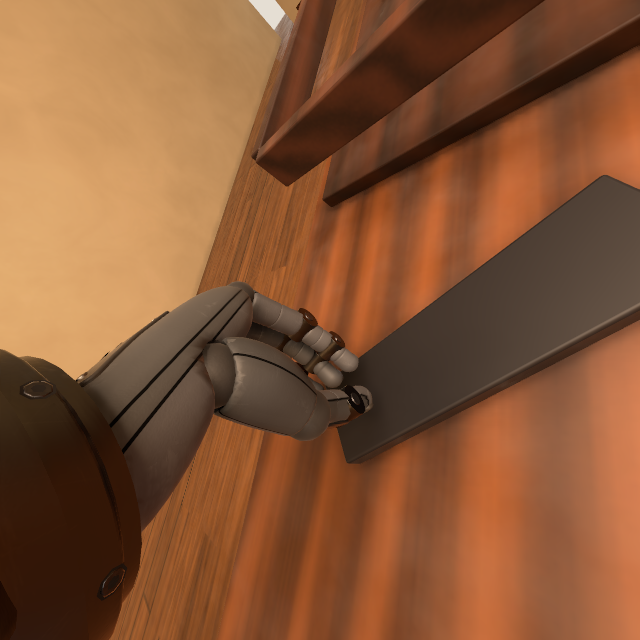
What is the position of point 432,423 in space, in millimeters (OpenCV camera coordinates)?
(58, 53, 144)

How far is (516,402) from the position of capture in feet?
0.418

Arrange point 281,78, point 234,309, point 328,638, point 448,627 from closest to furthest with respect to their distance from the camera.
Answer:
point 234,309
point 448,627
point 328,638
point 281,78

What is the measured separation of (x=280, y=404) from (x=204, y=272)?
234.9cm

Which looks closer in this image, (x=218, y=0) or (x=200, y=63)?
(x=200, y=63)

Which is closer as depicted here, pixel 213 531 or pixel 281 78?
pixel 281 78

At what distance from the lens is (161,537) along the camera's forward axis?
1.297 meters

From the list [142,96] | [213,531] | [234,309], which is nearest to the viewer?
[234,309]

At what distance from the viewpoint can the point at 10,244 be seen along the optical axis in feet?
5.029

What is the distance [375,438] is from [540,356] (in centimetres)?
8.9

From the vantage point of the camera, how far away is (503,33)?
7.23 inches

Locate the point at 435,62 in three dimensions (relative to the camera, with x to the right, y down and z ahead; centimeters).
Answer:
(6.0, -13.5, 14.7)

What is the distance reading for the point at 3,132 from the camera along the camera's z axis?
5.079 feet

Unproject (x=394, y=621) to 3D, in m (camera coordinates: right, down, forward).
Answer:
(0.035, 0.144, 0.134)

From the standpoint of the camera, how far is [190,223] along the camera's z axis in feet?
7.185

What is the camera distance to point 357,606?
148 mm

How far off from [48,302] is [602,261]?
88.61 inches

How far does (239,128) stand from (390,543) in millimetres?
3130

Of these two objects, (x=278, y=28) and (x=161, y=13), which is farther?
(x=278, y=28)

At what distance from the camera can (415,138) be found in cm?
21.3

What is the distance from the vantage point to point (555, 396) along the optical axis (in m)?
0.118

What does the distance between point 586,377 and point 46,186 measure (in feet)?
7.992

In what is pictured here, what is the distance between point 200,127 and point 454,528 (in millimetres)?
2936
